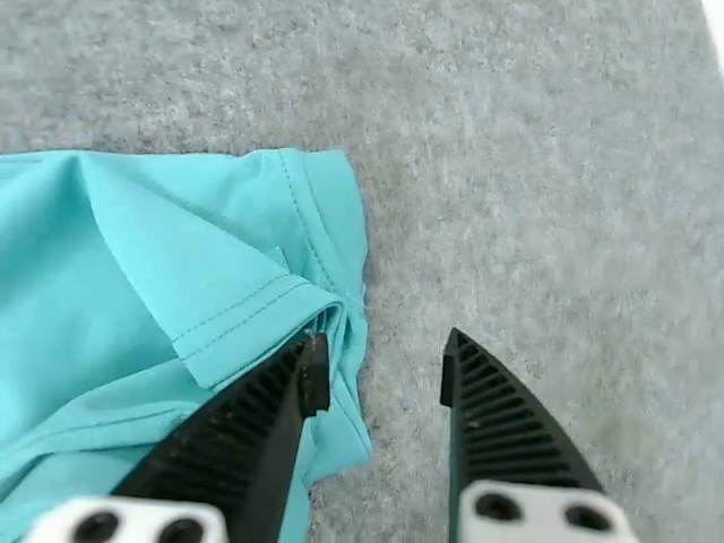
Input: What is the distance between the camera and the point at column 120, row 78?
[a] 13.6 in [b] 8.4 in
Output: [b]
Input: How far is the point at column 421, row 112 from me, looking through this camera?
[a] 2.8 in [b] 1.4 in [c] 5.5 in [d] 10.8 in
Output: [d]
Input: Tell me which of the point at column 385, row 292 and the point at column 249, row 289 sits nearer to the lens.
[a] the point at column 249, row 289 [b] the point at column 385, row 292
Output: [a]
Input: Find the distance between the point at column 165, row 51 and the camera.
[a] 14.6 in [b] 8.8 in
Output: [b]
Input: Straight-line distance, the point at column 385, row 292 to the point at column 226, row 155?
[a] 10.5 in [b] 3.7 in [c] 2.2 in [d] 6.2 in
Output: [b]
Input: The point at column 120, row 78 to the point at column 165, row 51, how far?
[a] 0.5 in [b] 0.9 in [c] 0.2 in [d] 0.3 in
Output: [b]
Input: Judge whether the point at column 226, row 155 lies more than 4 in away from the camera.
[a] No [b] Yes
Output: [b]
